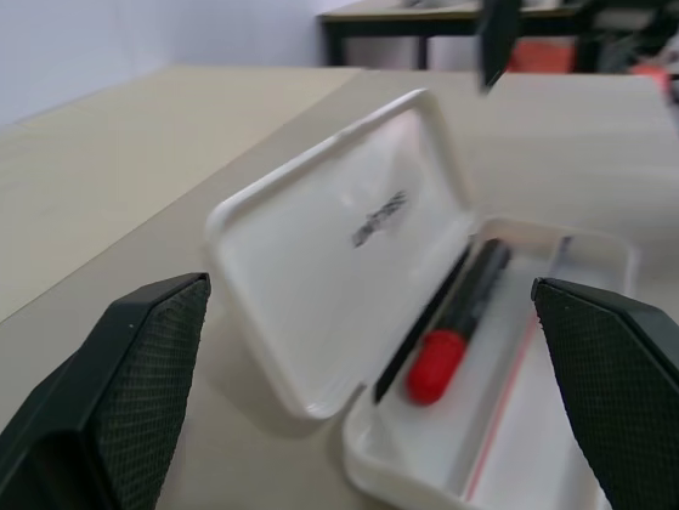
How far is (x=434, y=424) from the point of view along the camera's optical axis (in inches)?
7.69

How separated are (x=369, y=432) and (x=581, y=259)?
0.615 ft

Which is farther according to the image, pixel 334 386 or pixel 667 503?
pixel 334 386

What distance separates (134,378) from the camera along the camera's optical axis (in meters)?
0.066

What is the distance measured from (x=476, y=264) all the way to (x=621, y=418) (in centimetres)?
21.0

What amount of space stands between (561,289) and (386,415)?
0.123m

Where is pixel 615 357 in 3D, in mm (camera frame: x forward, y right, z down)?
(73, 42, 16)

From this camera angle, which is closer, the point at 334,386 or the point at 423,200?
the point at 334,386

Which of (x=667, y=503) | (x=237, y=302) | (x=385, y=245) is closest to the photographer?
(x=667, y=503)

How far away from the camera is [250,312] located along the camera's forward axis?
0.548 feet

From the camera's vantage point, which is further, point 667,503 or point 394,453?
point 394,453

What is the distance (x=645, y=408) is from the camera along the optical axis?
0.066 m

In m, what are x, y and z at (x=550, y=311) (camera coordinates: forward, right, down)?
(0.097, 0.043, 0.012)

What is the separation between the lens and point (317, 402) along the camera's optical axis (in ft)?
0.616

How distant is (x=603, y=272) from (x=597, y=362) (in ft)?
0.783

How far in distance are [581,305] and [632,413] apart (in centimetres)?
2.1

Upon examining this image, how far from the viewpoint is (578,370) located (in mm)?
84

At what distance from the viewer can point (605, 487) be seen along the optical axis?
0.242 feet

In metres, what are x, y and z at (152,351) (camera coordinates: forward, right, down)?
(0.072, -0.028, 0.015)

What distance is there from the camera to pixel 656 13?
0.728 feet

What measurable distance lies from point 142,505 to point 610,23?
260mm

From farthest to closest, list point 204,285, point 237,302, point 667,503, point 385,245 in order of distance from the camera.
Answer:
point 385,245 > point 237,302 > point 204,285 > point 667,503

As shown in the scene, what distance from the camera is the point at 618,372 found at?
0.235ft
